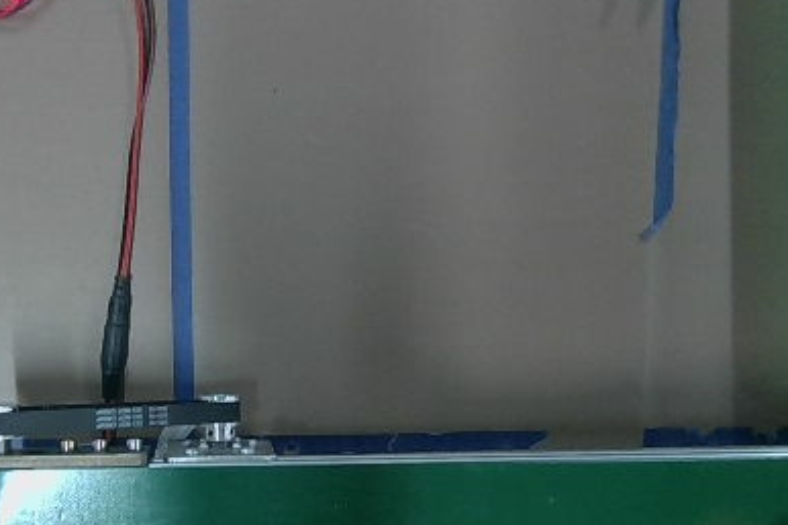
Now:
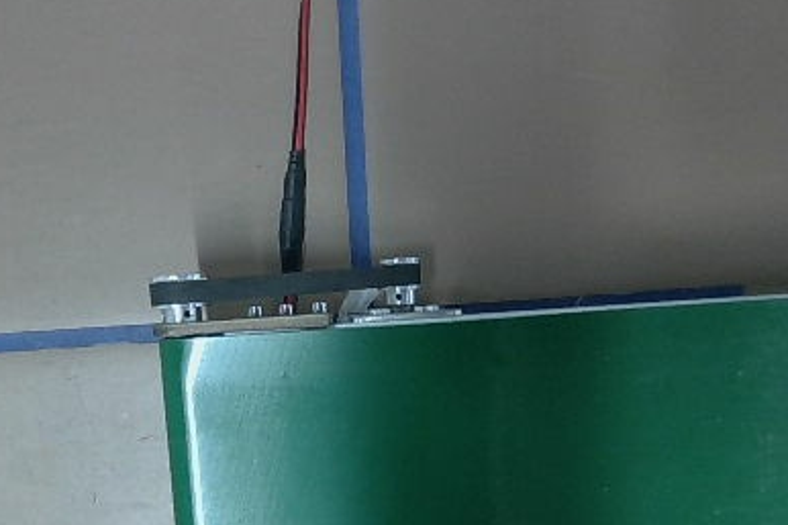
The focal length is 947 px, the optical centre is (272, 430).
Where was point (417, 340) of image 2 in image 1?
[233, 482]
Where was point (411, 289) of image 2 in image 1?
[229, 426]
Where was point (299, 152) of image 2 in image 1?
[124, 278]
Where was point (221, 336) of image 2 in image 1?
[30, 469]
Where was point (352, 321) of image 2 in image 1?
[167, 461]
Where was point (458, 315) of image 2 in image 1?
[274, 460]
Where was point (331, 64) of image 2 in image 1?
[161, 193]
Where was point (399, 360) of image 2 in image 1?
[212, 503]
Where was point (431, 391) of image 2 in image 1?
out of view
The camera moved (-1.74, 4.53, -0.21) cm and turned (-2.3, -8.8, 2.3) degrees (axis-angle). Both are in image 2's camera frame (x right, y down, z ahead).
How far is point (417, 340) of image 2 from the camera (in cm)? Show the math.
Match in image 1: (233, 482)
Lens distortion: small
Without the rotation = (233, 482) rotated by (2.3, 8.8, -2.3) degrees = (380, 443)
Parallax in y = 443 - 340 = 103 px
Pixels from centre = 443 - 430 = 13 px
Depth = (focal length × move down - pixels from centre × move ahead) / parallax = (947 × 4.53 - 13 × (-0.21)) / 103 = (4289.91 - (-2.73)) / 103 = 4292.64 / 103 = 41.7 cm
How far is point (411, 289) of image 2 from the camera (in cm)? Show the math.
Match in image 1: (229, 426)
Lens distortion: small
Without the rotation = (229, 426) rotated by (2.3, 8.8, -2.3) degrees = (374, 387)
Parallax in y = 387 - 289 = 98 px
Pixels from centre = 387 - 430 = -43 px
Depth = (focal length × move down - pixels from centre × move ahead) / parallax = (947 × 4.53 - (-43) × (-0.21)) / 98 = (4289.91 - 9.03) / 98 = 4280.88 / 98 = 43.7 cm
